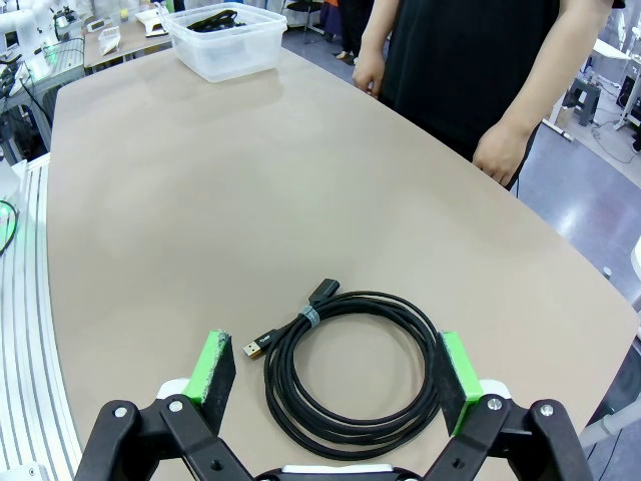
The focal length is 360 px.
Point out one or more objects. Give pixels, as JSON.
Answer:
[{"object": "loose cable", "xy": [361, 301]}]

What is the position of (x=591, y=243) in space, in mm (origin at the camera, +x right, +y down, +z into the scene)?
(1579, -39, 1701)

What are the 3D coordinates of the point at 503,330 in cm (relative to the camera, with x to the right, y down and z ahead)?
(18.6, 8.2, 33.2)

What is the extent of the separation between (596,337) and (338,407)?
307 millimetres

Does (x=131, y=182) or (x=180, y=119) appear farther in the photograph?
(x=180, y=119)

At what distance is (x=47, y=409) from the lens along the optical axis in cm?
37.1

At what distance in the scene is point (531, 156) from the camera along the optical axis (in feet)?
7.391

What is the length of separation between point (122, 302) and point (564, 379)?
0.463 metres

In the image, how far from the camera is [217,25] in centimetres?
71.4

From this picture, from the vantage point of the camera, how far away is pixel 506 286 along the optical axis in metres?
0.368

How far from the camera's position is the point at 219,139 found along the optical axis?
0.534 m

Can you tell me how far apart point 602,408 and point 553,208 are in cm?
151.5

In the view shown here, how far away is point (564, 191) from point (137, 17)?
9.813 feet

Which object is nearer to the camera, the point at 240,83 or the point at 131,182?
the point at 131,182

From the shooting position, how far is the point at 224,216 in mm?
422

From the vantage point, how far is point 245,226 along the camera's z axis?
412 millimetres

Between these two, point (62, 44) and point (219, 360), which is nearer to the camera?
point (219, 360)

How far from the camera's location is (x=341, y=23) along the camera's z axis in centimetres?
318.6
